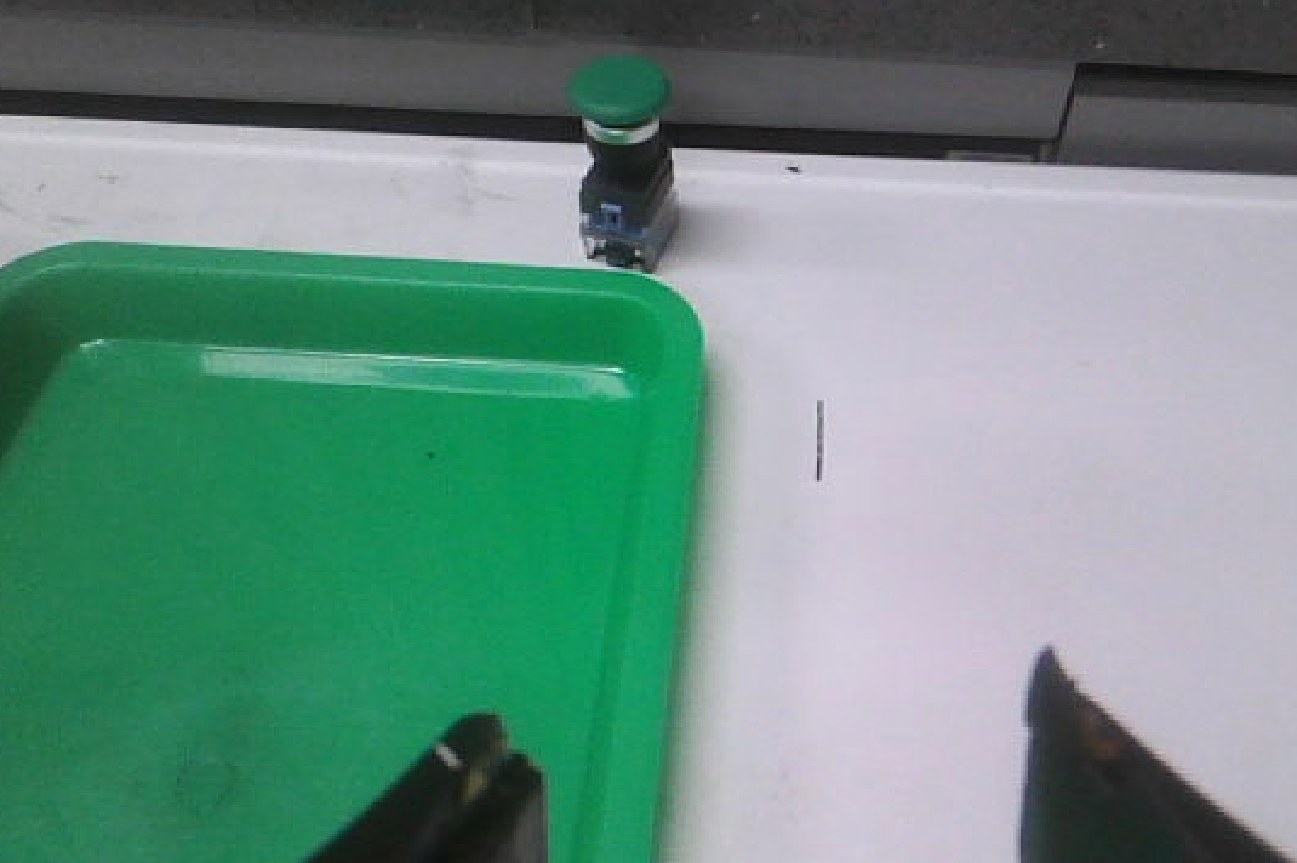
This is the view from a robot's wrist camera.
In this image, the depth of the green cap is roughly 44 cm.
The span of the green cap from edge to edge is 4 cm.
